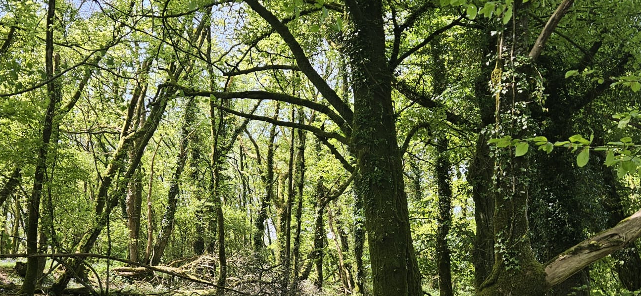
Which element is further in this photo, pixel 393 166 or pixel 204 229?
pixel 204 229

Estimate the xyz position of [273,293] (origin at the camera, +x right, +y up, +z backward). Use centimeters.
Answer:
(-135, -416, -1288)

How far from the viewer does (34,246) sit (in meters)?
8.60

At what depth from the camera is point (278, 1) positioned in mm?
9872

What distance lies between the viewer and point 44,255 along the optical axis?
5836 millimetres

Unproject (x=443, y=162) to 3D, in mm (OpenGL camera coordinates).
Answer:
(3478, -420, -13505)

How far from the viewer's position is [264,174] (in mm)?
24214

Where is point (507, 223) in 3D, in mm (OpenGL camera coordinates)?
(1799, -746, -4617)

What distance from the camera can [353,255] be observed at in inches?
839

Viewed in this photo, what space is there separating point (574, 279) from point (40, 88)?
1134cm

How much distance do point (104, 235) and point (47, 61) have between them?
19561mm

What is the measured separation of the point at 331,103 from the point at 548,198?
4.94 metres

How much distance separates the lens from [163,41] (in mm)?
6518

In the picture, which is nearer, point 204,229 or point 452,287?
point 452,287

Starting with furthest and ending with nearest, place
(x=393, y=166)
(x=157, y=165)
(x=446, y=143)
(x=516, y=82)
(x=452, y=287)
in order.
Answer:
(x=157, y=165), (x=452, y=287), (x=446, y=143), (x=393, y=166), (x=516, y=82)

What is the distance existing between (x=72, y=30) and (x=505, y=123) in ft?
38.7

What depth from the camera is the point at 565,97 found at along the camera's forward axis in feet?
33.3

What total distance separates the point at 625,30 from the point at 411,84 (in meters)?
5.04

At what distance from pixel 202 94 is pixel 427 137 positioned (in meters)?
6.34

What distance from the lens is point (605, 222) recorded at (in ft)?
33.4

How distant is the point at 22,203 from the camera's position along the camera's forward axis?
8.92m

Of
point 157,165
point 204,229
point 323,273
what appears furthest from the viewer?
point 323,273

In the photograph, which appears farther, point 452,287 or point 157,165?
point 157,165
